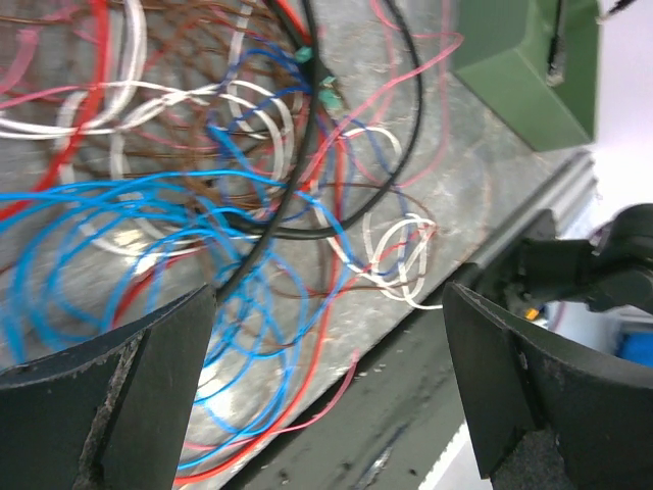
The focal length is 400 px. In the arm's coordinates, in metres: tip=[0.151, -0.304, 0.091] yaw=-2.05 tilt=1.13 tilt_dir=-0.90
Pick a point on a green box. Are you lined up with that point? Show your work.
Green box: at (500, 61)
Spot straight below the gripper: (231, 293)
Offset right in the image ≈ 0.216 m
Offset up in the image ≈ 0.189 m
Image right, in the arm's axes = (cos(yaw), sin(yaw)) = (cos(-2.05), sin(-2.05)) = (-0.461, -0.887)
Image up, in the arm's axes = (-sin(yaw), cos(yaw)) = (0.887, -0.461)
Move = offset right × image right + offset up × image up = 0.216 × (-0.461, -0.887) + 0.189 × (0.887, -0.461) = (0.068, -0.279) m
Target = tip + move = (0.151, -0.304) + (0.068, -0.279) = (0.219, -0.583) m
Length of the move = √(0.068² + (-0.279)²) = 0.287 m
Lined up (within 0.02 m)? 0.287 ≥ 0.02, so no
